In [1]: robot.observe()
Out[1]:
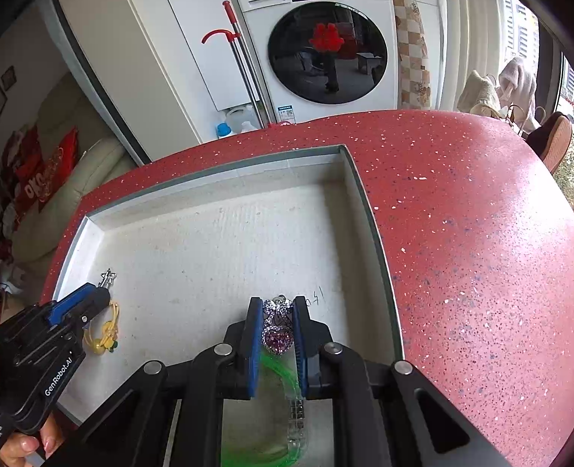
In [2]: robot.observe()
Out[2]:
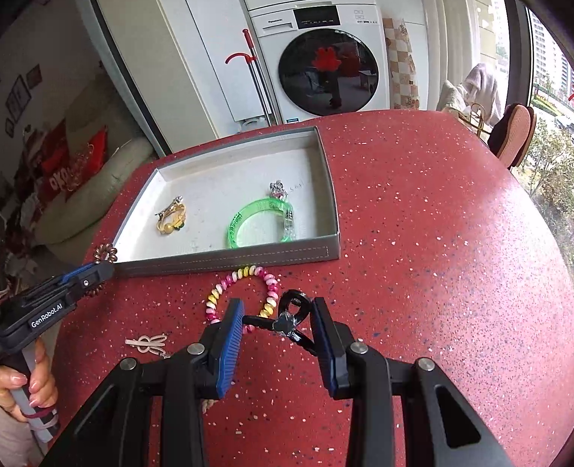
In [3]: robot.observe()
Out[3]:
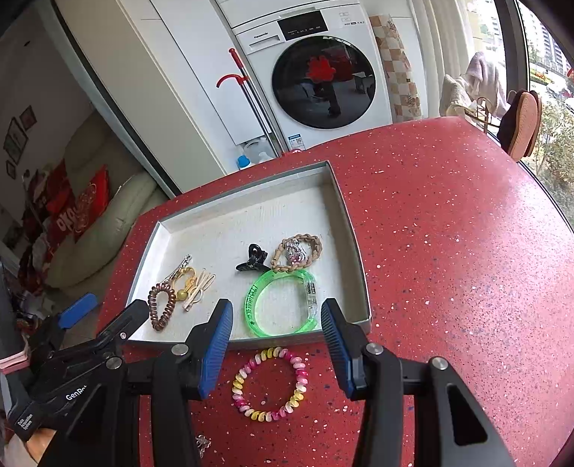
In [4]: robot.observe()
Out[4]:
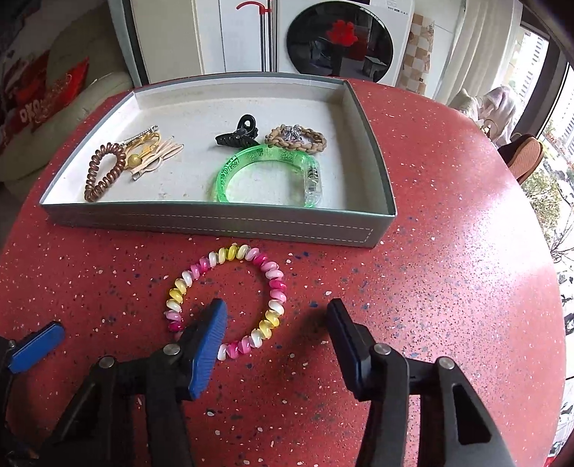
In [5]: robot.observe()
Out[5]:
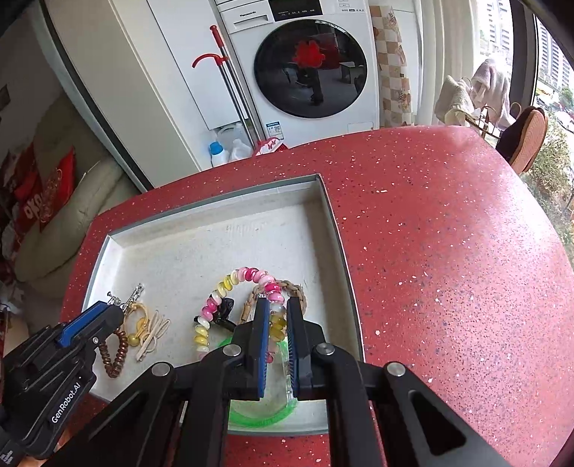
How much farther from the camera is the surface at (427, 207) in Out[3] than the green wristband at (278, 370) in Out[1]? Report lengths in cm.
12.6 cm

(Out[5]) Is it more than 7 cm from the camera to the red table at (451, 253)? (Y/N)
Y

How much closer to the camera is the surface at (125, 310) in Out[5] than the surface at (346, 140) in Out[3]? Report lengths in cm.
17.4 cm

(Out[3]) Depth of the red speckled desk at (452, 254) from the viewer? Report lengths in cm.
about 18.6 cm

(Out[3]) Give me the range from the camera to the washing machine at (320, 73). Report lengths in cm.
about 88.1 cm

